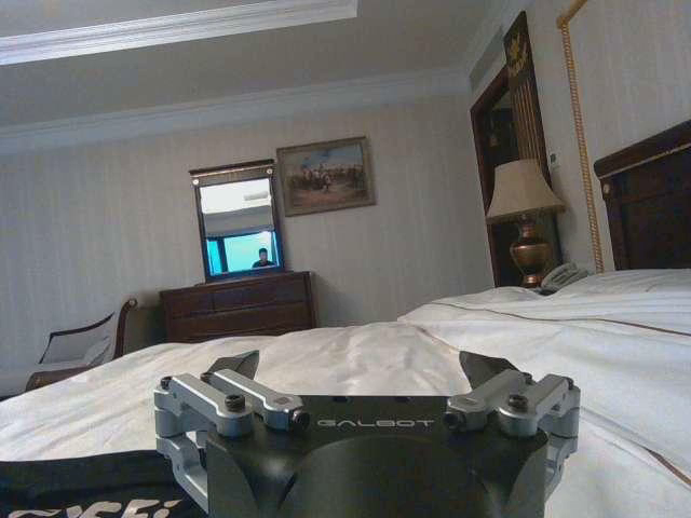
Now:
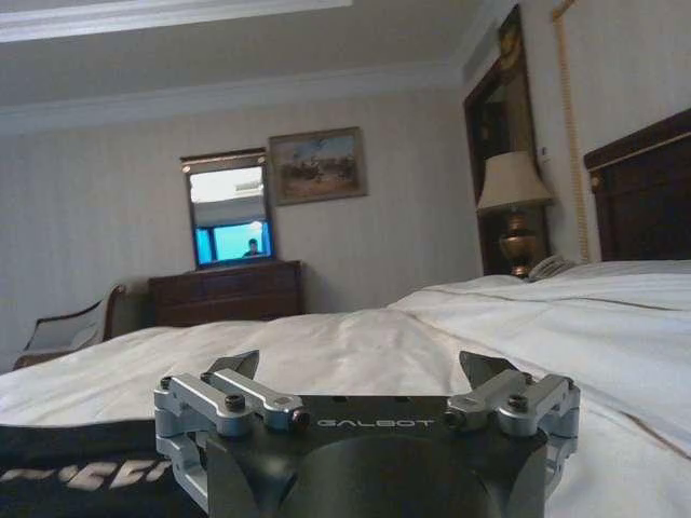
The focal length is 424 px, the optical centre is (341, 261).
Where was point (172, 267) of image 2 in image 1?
[182, 279]
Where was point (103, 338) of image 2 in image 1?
[114, 353]
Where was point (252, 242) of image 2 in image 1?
[261, 252]
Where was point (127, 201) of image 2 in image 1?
[138, 214]
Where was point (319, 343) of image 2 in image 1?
[328, 362]
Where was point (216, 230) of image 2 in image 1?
[226, 240]
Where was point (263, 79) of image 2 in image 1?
[271, 91]
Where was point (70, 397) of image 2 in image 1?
[80, 423]
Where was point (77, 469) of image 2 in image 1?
[82, 509]
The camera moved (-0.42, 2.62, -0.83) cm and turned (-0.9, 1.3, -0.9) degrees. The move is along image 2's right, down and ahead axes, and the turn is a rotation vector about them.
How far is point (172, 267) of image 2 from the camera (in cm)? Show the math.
Match in image 1: (182, 279)
Lens distortion: small
With the camera's turn undone = (182, 279) rotated by (0.9, -1.3, 0.9) degrees = (171, 270)
Parallax in y = 270 - 267 = 3 px, too small to triangulate
Depth by eye: about 364.2 cm
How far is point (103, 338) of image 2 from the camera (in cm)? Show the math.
Match in image 1: (114, 353)
Lens distortion: small
With the camera's turn undone = (114, 353) rotated by (0.9, -1.3, 0.9) degrees = (101, 343)
Parallax in y = 343 - 338 = 5 px, too small to triangulate
Depth by eye: about 293.3 cm
